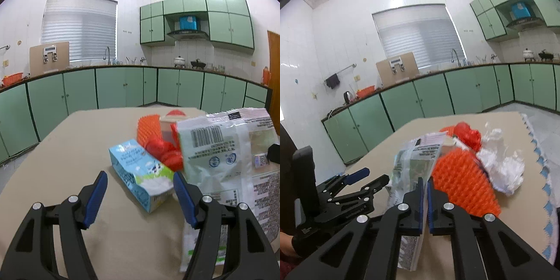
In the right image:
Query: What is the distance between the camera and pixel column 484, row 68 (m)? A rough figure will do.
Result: 1.67
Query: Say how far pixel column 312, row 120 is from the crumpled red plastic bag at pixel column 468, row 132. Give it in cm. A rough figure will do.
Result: 171
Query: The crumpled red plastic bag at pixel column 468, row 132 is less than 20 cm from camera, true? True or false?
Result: False.
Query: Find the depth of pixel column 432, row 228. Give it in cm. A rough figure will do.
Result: 7
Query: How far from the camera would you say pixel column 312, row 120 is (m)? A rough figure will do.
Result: 1.21
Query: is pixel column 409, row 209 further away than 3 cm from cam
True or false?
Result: True.
